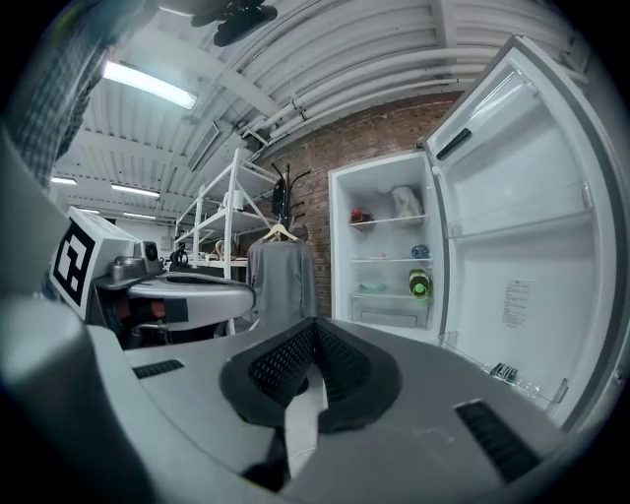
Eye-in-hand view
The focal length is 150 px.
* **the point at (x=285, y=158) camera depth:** 68.3 inches
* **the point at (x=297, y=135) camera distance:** 63.7 inches
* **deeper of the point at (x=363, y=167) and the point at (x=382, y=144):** the point at (x=382, y=144)
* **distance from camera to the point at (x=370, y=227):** 36.8 inches
